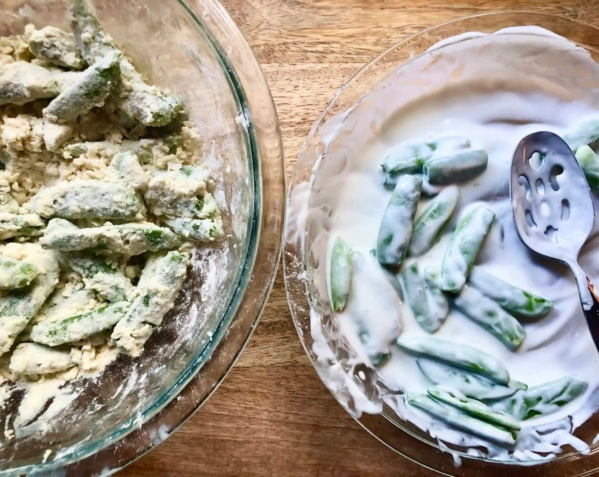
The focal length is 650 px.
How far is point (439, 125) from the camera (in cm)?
40.1
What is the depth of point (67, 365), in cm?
36.2
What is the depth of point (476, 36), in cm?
39.3
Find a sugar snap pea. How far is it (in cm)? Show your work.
Position in the image: (109, 237)
Endpoints: (43, 236), (178, 240)
Size in the image = sqrt((178 - 43)^2 + (240 - 236)^2) = 135 px
Real size ≈ 7.3 cm
Depth = focal length * real size / size in the image = 650 * 7.3 / 135 = 35.1 cm
